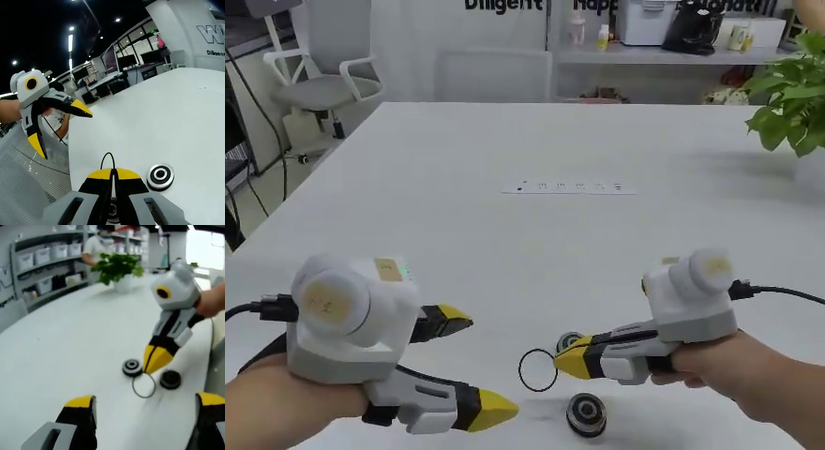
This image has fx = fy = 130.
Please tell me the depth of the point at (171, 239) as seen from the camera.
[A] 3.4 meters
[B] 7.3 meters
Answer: [A]
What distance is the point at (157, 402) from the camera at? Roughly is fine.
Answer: 0.2 meters
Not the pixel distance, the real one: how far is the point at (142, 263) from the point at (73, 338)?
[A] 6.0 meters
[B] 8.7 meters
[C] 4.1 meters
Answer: [C]
